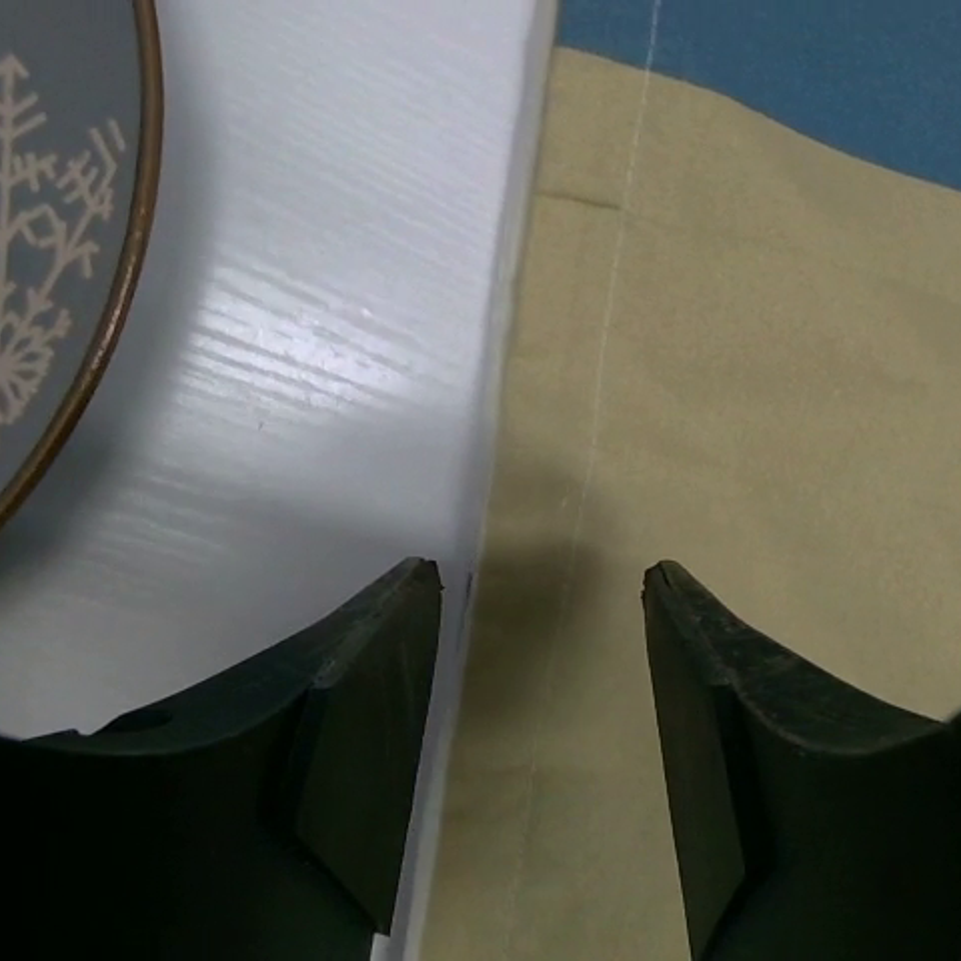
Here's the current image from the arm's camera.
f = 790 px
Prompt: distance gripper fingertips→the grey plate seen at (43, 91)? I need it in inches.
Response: 4.6 in.

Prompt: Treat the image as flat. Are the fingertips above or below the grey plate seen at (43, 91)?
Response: Below.

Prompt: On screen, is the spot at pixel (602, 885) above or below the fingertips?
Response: Below.

